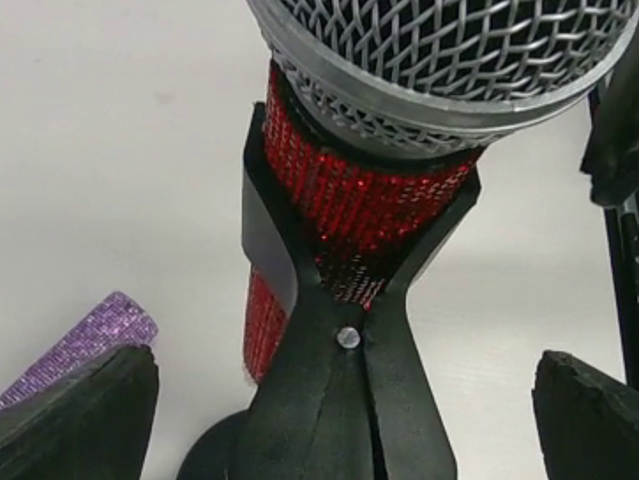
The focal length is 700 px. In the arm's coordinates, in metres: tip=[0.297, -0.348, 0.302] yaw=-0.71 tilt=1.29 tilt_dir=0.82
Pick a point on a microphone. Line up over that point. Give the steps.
Microphone: at (392, 97)
Where the gripper would land: (342, 361)
Error right in the image ≈ -0.004 m
Error up in the image ≈ 0.007 m
Image right, in the arm's axes = (cos(yaw), sin(yaw)) = (cos(-0.71), sin(-0.71)) = (0.758, -0.652)
Image up, in the arm's axes = (-sin(yaw), cos(yaw)) = (0.652, 0.758)
Move = error right × image right + error up × image up = -0.004 × (0.758, -0.652) + 0.007 × (0.652, 0.758) = (0.002, 0.008) m
New position = tip + move = (0.297, -0.348) + (0.002, 0.008) = (0.299, -0.340) m
Distance to move = √(0.002² + 0.008²) = 0.008 m
Already lined up (within 0.02 m)? 0.008 < 0.02, so yes
